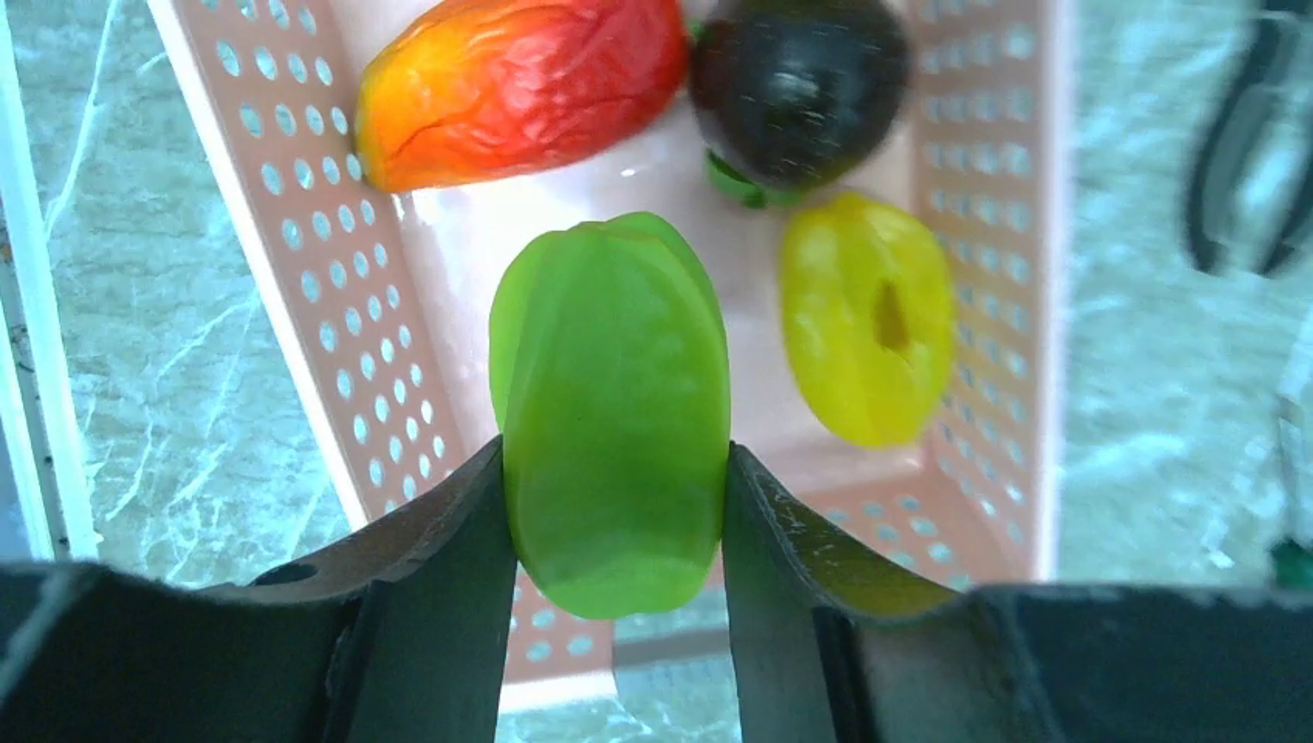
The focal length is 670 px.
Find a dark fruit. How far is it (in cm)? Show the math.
Pixel: (798, 78)
Edge pixels: (692, 101), (903, 101)
Apparent span = 903 - 692 = 211 px
Physical span ≈ 6.0 cm
Depth = focal length * physical span / apparent span = 670 * 6.0 / 211 = 19.1 cm
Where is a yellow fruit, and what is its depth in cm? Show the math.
Pixel: (867, 318)
Edge pixels: (867, 198), (867, 448)
Apparent span = 448 - 198 = 250 px
Physical span ≈ 8.6 cm
Depth = focal length * physical span / apparent span = 670 * 8.6 / 250 = 23.0 cm
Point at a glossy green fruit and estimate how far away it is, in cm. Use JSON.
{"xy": [610, 412], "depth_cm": 11.8}
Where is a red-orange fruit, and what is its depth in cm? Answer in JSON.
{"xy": [519, 81], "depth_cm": 18.5}
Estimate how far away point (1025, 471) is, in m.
0.209
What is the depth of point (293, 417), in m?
0.276
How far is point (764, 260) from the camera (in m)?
0.254
